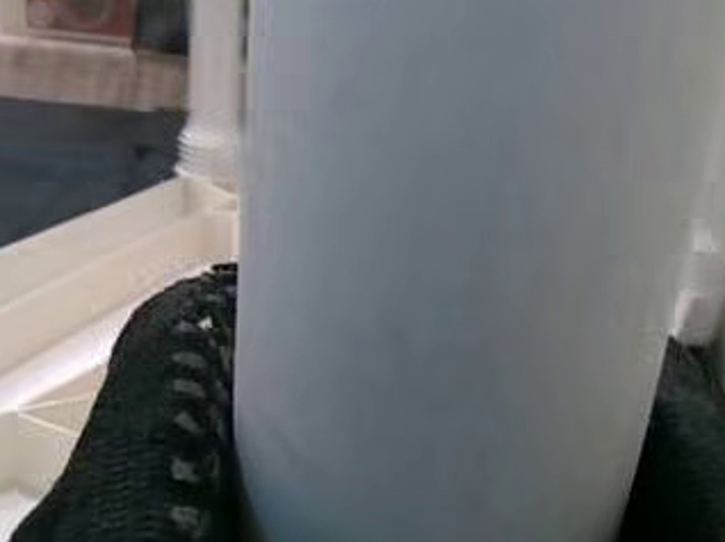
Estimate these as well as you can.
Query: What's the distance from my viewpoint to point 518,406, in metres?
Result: 0.059
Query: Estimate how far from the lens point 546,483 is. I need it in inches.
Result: 2.4
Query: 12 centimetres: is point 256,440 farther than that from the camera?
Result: no
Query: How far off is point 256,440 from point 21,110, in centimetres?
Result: 85.0
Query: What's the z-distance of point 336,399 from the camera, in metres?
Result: 0.060
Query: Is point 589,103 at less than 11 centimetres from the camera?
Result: yes
